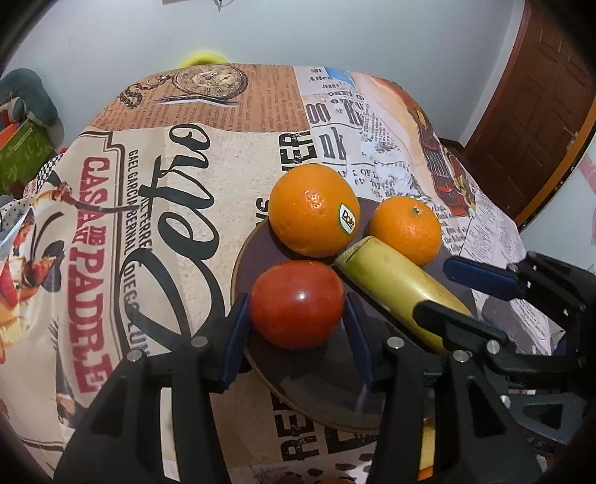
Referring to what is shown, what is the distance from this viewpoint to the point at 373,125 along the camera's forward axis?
299mm

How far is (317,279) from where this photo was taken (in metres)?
0.102

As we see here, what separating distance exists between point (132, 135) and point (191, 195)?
148mm

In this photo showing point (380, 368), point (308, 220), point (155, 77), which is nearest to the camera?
point (380, 368)

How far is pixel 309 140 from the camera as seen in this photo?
0.265 metres

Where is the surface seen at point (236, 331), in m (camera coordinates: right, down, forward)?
(-0.025, 0.037, 0.084)

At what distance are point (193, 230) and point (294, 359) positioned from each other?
127mm

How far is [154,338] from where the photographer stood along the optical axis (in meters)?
0.117

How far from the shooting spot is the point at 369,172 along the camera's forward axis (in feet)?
0.821

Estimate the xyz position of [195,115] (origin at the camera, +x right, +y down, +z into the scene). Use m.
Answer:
(-0.137, -0.163, 0.247)

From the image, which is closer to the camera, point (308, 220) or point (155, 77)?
point (308, 220)

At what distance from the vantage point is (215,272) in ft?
0.512

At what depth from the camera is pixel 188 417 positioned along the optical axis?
1.60 inches

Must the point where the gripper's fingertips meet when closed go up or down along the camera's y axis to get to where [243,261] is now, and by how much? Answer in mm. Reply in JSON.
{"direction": "up", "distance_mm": 21}

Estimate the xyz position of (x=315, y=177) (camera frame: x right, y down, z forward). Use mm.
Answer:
(11, -41, 144)

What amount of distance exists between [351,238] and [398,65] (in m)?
1.431

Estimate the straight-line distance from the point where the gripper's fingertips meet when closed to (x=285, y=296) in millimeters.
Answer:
37

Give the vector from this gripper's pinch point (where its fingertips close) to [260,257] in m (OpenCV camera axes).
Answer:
(-0.026, -0.023, 0.024)

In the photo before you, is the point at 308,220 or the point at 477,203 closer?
the point at 308,220

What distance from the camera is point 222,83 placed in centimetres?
29.8

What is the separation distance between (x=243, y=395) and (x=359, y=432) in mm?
70

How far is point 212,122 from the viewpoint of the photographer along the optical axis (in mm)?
254

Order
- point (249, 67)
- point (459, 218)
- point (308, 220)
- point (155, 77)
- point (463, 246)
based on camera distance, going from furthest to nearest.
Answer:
point (249, 67), point (155, 77), point (459, 218), point (463, 246), point (308, 220)

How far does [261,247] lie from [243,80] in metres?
0.327

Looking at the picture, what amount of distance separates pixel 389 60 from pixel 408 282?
4.600 ft

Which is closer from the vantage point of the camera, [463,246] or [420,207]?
[420,207]

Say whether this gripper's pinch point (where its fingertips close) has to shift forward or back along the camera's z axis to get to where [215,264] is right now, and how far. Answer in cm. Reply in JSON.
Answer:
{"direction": "forward", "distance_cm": 3.0}
